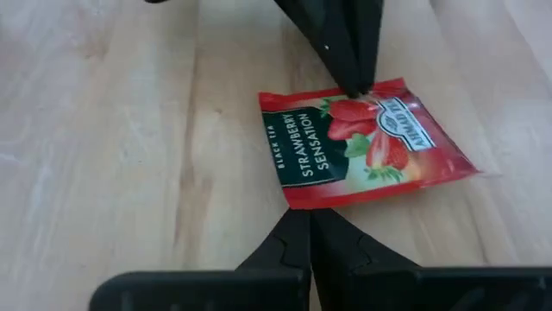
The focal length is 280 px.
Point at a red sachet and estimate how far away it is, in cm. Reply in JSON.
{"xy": [365, 149], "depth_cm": 11.1}
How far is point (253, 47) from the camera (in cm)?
15.3
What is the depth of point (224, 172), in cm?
12.1
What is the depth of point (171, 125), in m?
0.131
